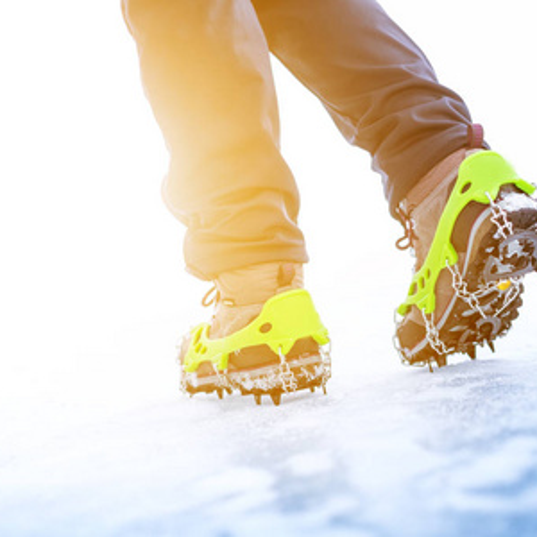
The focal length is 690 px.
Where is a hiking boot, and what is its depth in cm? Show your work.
Position in the image: (468, 255)
Endpoints: (437, 364), (496, 153)
Size in the image = √((496 − 437)² + (364 − 153)²) = 219 px
True size ≈ 24.1 cm
Depth = focal length × true size ÷ size in the image = 690 × 24.1 ÷ 219 = 75.9 cm
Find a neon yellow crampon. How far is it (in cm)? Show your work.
Position in the image: (462, 194)
Endpoints: (405, 314), (498, 154)
Size in the image = √((498 − 405)² + (314 − 154)²) = 185 px
True size ≈ 20.1 cm
Depth = focal length × true size ÷ size in the image = 690 × 20.1 ÷ 185 = 75.0 cm
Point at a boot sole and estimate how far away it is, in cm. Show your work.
Position in the image: (485, 287)
Endpoints: (437, 364), (534, 208)
Size in the image = √((534 − 437)² + (364 − 208)²) = 184 px
True size ≈ 19.8 cm
Depth = focal length × true size ÷ size in the image = 690 × 19.8 ÷ 184 = 74.2 cm
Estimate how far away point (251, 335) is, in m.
0.75
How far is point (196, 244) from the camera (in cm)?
81.0
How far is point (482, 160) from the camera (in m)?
0.75
